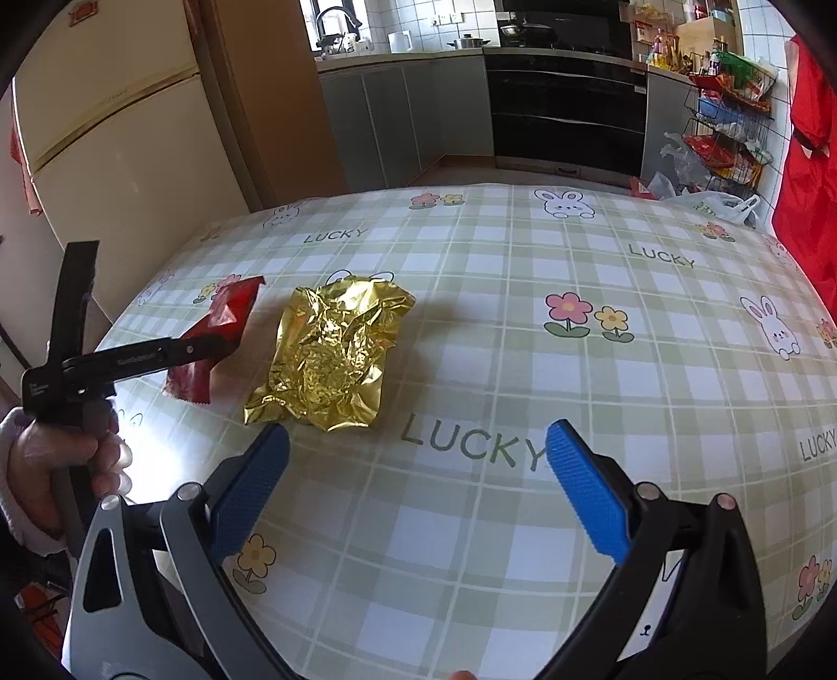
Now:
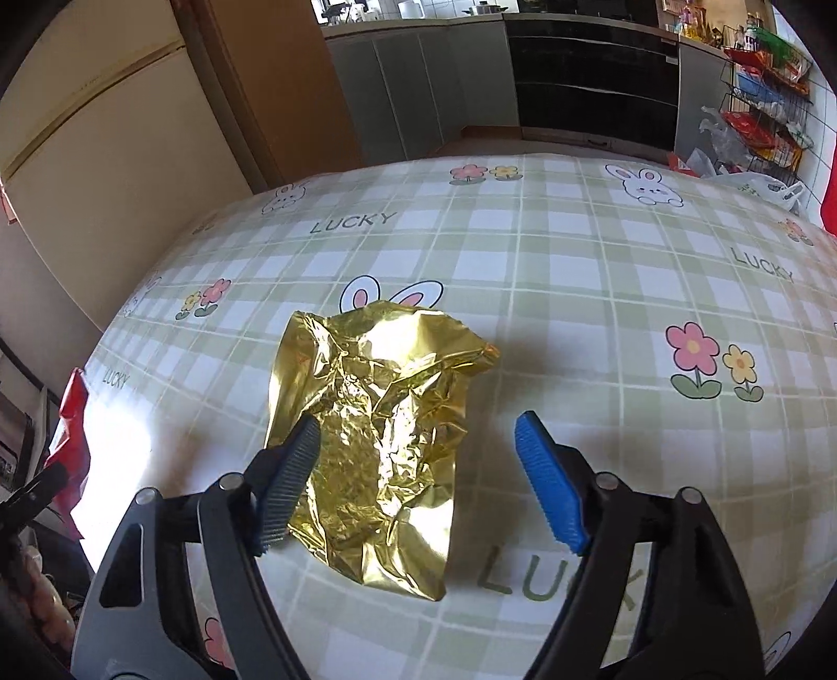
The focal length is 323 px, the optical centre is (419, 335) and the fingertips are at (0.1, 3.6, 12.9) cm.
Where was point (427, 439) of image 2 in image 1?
[372, 347]
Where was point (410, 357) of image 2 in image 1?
[365, 304]
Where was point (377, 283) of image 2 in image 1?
[351, 274]
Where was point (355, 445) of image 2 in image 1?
[330, 355]
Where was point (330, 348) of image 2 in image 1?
[319, 306]
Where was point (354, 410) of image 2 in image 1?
[331, 339]
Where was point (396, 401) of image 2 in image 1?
[356, 330]
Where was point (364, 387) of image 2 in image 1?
[338, 324]
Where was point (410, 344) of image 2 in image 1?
[367, 298]
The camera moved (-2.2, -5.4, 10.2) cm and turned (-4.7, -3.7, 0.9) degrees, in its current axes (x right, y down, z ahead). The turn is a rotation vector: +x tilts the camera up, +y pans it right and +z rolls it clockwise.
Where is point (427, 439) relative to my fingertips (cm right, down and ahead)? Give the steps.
Same point in image 1: (372, 347)
Lens distortion: small
With the camera's turn undone = (372, 347) rotated by (4.7, 3.7, -0.9) degrees = (393, 321)
Shift in y = 321 - 439 = -118 px
Pixels from centre = 321 - 335 = -14 px
Depth = (focal length · move down - pixels from centre · move ahead) / shift = (323 · (-5.4) - (-14) · 10.2) / (-118) = (-1744.2 - (-142.8)) / (-118) = -1601.4 / (-118) = 13.6 cm
Right of the camera ≈ 0.4 cm
Down from the camera ≈ 4.6 cm
From the fingertips = (right, down, depth) - fingertips = (0.4, 4.6, 13.6) - (0.1, 3.6, 12.9) = (0.3, 1.0, 0.7) cm
Would closing now pinch that exact spot? maybe
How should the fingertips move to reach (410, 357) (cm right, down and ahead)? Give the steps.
Same point in image 1: (365, 304)
Lens distortion: small
With the camera's turn undone = (365, 304) rotated by (4.7, 3.7, -0.9) degrees = (385, 278)
Shift in y = 278 - 357 = -79 px
Pixels from centre = 278 - 335 = -57 px
Depth = (focal length · move down - pixels from centre · move ahead) / shift = (323 · (-5.4) - (-57) · 10.2) / (-79) = (-1744.2 - (-581.4)) / (-79) = -1162.8 / (-79) = 14.7 cm
Right of the camera = (x - centre x) · depth / focal length = (410 - 419) · 14.7 / 323 = -0.4 cm
Down from the camera = (y - centre y) · depth / focal length = (357 - 335) · 14.7 / 323 = 1.0 cm
From the fingertips = (right, down, depth) - fingertips = (-0.4, 1.0, 14.7) - (0.1, 3.6, 12.9) = (-0.5, -2.6, 1.8) cm
Would closing now pinch that exact spot? no
